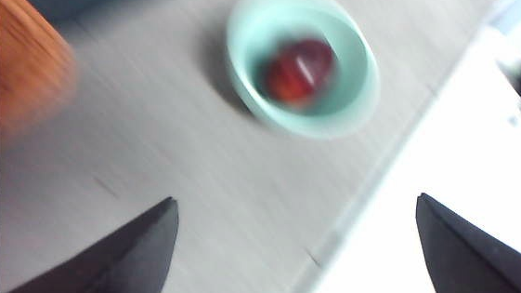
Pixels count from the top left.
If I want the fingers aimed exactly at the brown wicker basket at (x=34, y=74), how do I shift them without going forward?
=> left 154 mm / up 1 mm
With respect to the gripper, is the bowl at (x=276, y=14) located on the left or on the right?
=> left
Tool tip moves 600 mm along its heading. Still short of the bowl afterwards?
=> no
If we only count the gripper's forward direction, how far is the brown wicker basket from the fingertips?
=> roughly 132 mm
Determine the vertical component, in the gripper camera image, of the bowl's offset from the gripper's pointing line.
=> up 19 mm
